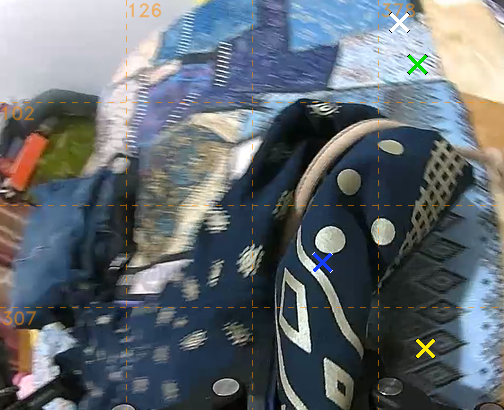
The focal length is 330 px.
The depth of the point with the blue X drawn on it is 84mm.
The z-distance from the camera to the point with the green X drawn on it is 314mm.
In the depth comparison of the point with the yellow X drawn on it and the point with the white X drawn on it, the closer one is the point with the yellow X drawn on it.
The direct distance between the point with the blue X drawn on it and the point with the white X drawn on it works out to 434mm.
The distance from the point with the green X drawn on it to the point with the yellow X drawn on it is 313mm.
